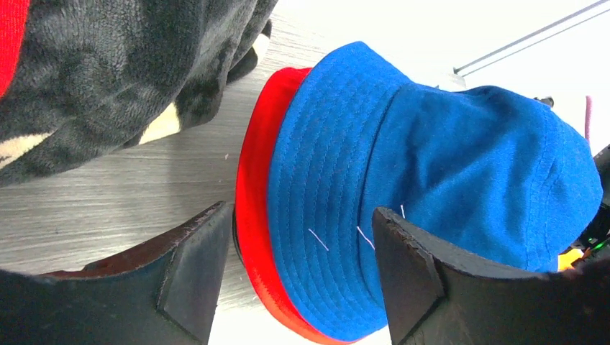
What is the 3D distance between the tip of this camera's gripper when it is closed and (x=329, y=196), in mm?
31

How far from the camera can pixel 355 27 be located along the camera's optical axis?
1.673 ft

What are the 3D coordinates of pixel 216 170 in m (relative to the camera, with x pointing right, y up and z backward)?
(-0.090, 0.004, -0.315)

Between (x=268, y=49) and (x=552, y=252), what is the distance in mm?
351

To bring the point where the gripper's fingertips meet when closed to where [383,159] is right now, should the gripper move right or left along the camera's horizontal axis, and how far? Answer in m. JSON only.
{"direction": "right", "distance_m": 0.045}

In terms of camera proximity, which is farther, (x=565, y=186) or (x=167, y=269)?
(x=565, y=186)

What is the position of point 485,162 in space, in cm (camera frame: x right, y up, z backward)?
(8.8, 0.6, -15.0)

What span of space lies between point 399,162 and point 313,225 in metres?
0.060

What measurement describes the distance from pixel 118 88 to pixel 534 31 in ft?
2.595

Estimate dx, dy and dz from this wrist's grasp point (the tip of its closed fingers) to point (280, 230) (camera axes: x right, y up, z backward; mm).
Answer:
(-12, -15, -33)

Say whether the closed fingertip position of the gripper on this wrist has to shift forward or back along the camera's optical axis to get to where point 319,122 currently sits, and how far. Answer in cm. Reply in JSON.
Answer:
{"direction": "forward", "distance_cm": 2.5}

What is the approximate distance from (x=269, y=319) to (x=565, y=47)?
2.459 ft

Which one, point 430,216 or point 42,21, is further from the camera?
point 430,216

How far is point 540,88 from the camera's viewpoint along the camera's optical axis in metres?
0.650

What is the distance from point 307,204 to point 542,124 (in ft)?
0.404

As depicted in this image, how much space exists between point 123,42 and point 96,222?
7.23 inches

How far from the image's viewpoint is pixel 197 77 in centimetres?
22.7

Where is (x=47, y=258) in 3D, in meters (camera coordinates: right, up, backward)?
(-0.186, -0.061, -0.222)

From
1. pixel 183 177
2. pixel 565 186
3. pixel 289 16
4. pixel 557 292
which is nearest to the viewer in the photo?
pixel 557 292

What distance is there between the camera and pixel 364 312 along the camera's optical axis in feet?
0.658

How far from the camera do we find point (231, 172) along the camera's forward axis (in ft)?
1.067

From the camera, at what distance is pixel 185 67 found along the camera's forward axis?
14.6cm

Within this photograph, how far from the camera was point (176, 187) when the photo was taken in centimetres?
28.8

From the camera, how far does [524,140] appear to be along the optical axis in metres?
0.148

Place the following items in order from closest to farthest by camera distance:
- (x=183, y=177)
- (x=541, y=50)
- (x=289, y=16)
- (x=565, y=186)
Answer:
(x=565, y=186) < (x=183, y=177) < (x=289, y=16) < (x=541, y=50)

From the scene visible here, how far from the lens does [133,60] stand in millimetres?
125
